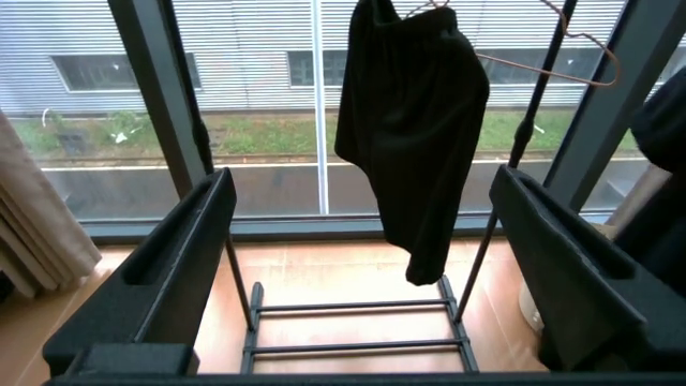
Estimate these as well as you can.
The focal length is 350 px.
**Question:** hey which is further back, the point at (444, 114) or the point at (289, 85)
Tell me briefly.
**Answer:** Looks like the point at (289, 85).

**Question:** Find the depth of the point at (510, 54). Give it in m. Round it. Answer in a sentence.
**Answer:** It's about 1.2 m away.

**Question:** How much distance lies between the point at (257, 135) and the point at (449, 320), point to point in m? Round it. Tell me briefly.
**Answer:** Somewhere around 1.1 m.

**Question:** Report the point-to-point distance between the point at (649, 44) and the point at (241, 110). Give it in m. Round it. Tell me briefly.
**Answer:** About 1.5 m, straight-line.

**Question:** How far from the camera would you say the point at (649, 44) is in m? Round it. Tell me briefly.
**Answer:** 1.1 m, roughly.

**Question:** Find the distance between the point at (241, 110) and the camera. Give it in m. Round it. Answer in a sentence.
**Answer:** It's about 1.5 m away.

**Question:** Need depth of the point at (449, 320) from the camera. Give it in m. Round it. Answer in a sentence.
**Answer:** That's 1.4 m.

